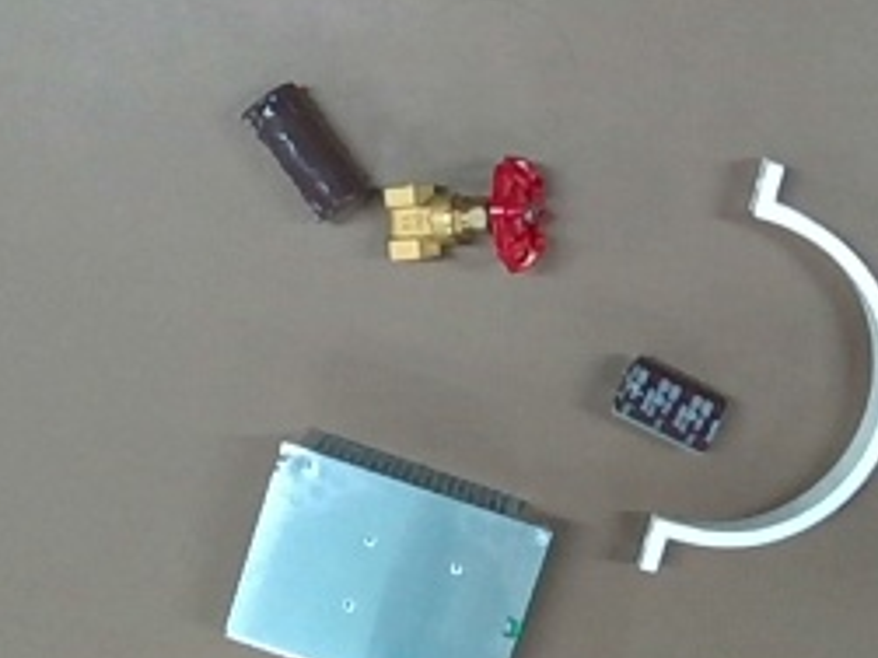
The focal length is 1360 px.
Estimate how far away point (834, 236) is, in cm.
61.0
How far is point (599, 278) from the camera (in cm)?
64.0
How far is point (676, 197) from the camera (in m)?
0.634
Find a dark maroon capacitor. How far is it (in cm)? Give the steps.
Location: (292, 127)
Edges: (266, 93), (352, 208)
Apparent span = √((352 − 266)² + (208 − 93)²) = 144 px
Actual span ≈ 6.5 cm
Distance from the camera = focal length × actual span ÷ apparent span = 1360 × 6.5 ÷ 144 = 61.4 cm
